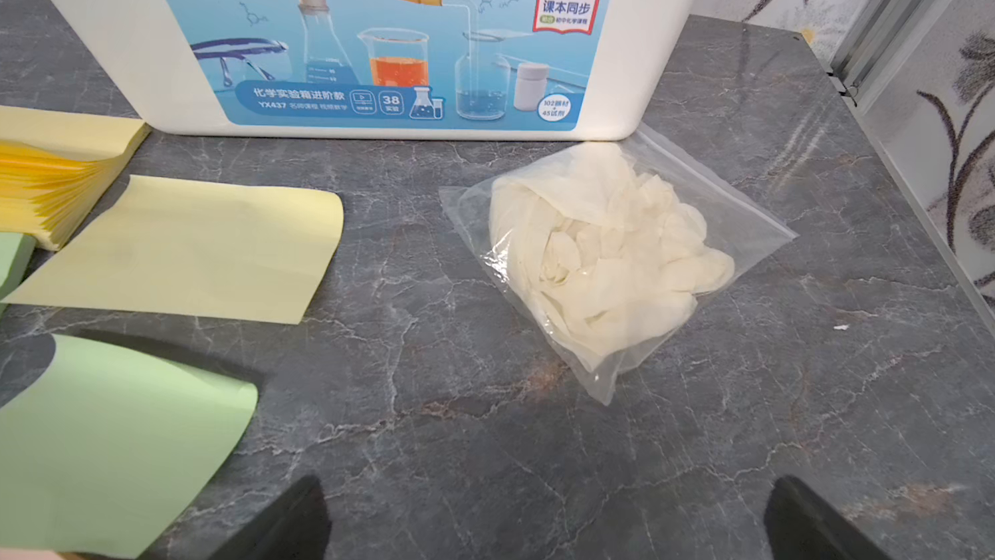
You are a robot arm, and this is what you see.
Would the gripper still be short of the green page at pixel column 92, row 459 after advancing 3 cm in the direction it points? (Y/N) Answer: Y.
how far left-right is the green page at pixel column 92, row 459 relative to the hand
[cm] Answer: 15.5 cm left, roughly.
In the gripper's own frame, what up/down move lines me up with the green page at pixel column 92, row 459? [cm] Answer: It's 4.1 cm down in the gripper's frame.
